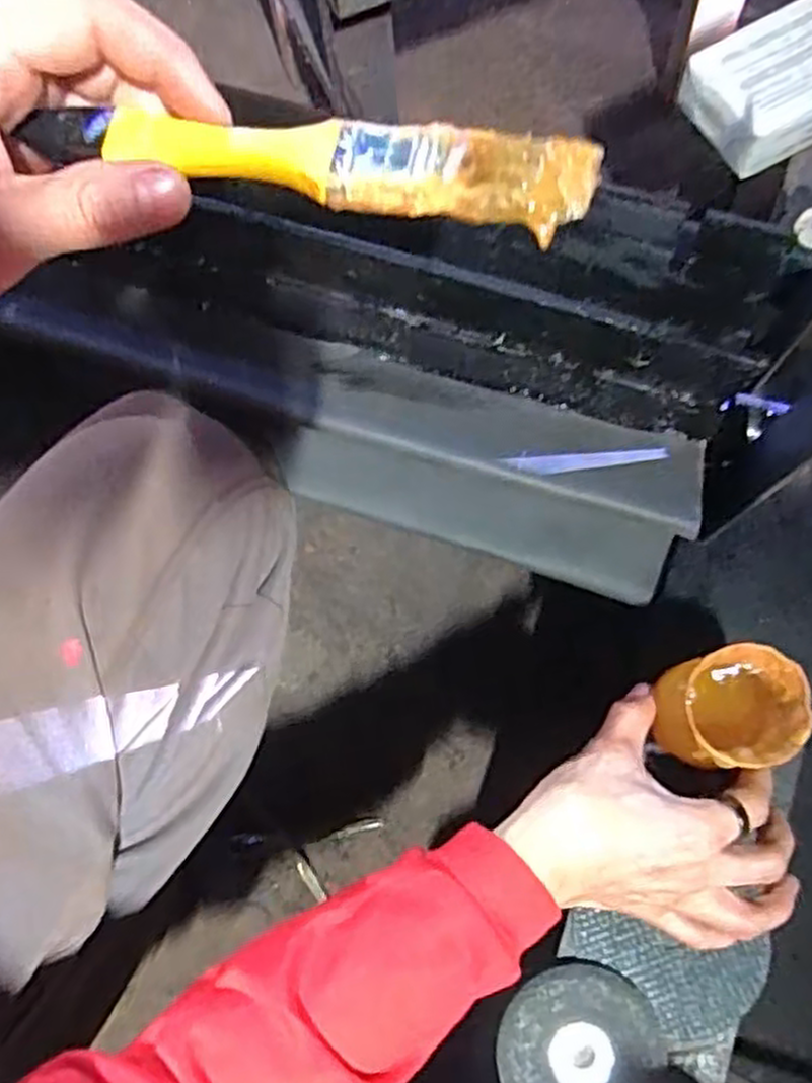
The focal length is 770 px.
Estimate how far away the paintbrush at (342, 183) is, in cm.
22.4
